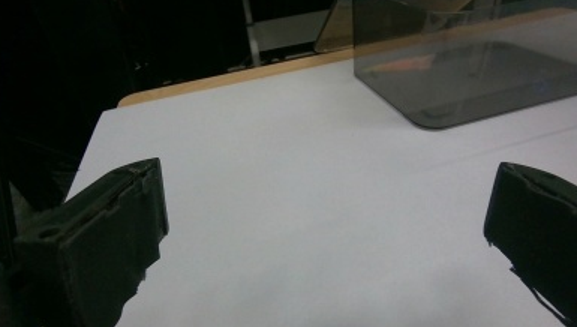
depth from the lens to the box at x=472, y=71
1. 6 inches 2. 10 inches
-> 2
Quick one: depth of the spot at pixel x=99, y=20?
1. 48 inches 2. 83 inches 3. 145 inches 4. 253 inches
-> 1
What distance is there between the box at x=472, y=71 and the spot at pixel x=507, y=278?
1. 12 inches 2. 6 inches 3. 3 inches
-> 2
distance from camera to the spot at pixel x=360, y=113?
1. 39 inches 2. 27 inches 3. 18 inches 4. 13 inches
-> 4
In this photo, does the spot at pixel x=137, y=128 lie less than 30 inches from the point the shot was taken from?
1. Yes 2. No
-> 1
